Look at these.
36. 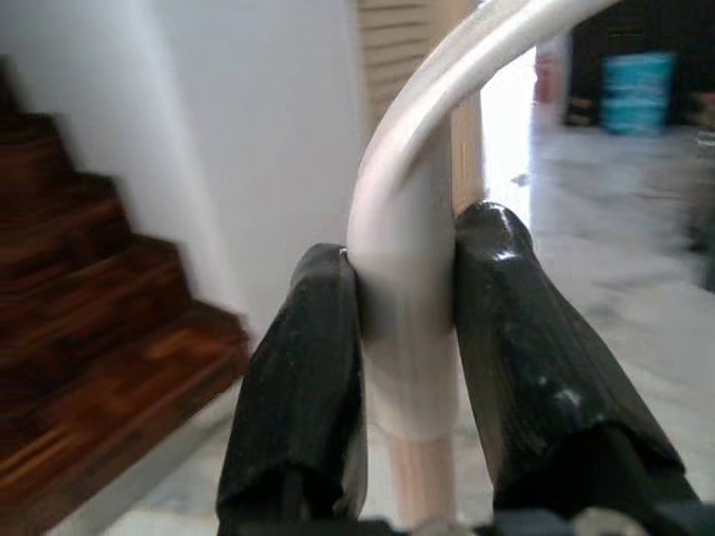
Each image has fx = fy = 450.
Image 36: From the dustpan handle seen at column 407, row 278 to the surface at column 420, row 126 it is 27 millimetres.
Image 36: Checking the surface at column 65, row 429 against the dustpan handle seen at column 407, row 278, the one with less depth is the dustpan handle seen at column 407, row 278.
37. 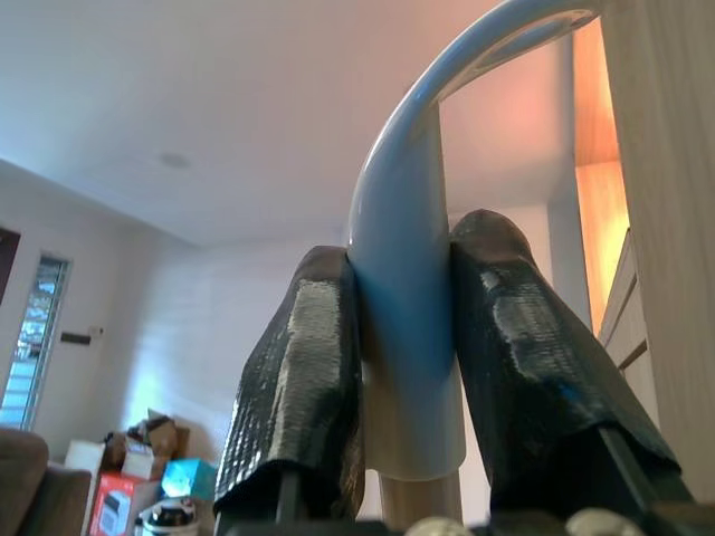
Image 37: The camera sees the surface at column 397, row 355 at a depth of 86 millimetres.
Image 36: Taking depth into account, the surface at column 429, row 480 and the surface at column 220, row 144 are 948 millimetres apart.
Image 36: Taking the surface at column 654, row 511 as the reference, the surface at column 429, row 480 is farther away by 49 millimetres.
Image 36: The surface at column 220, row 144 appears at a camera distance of 958 millimetres.
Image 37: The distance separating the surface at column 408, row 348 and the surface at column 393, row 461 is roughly 26 millimetres.
